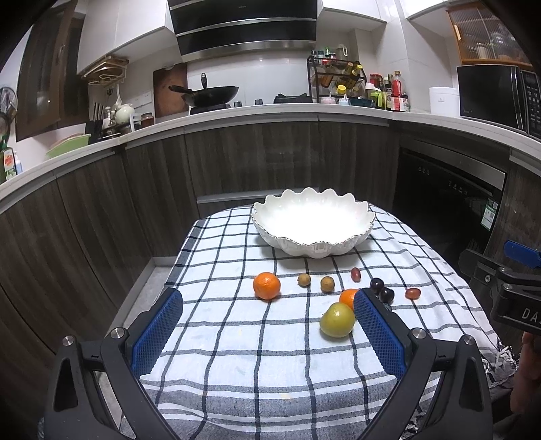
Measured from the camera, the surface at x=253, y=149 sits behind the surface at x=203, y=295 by 50.2 centimetres.
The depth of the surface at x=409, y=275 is 32.4 centimetres.
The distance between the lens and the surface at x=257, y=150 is 84.2 centimetres.
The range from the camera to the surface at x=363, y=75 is 91.6 centimetres.
